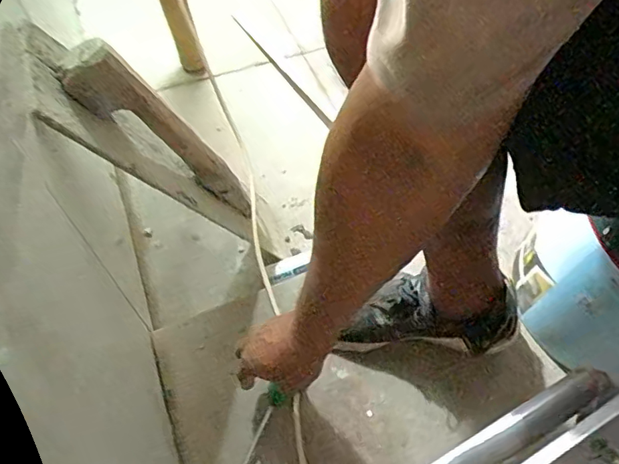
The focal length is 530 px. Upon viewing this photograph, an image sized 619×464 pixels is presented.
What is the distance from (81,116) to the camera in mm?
499

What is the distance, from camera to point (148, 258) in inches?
32.92

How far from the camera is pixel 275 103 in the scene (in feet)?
3.851

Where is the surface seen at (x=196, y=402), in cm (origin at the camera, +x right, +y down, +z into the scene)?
(-14.6, 21.9, 67.7)

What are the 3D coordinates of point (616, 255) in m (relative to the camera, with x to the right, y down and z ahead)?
(0.281, 0.021, 0.481)

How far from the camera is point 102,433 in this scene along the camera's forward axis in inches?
25.33

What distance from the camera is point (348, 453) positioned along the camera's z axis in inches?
25.48

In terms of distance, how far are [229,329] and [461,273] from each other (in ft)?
1.052

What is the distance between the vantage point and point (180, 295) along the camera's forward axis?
81.8 cm

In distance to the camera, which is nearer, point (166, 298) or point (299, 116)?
point (166, 298)

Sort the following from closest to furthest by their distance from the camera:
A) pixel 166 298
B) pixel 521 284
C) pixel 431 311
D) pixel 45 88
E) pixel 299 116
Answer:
pixel 45 88, pixel 431 311, pixel 521 284, pixel 166 298, pixel 299 116

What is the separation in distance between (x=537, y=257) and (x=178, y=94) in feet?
2.338

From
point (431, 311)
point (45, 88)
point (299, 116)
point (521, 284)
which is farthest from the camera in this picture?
point (299, 116)

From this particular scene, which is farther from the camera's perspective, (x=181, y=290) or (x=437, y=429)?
(x=181, y=290)

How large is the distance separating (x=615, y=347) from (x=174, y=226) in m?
0.663

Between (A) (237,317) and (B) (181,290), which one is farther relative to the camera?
(B) (181,290)

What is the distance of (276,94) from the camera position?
116.3 cm

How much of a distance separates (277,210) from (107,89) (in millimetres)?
424

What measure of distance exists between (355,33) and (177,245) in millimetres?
546

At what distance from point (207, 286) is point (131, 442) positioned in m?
0.266

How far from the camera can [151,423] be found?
0.670 m

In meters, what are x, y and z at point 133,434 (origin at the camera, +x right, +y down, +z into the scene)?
(-0.221, 0.254, 0.659)

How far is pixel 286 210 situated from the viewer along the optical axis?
901 millimetres
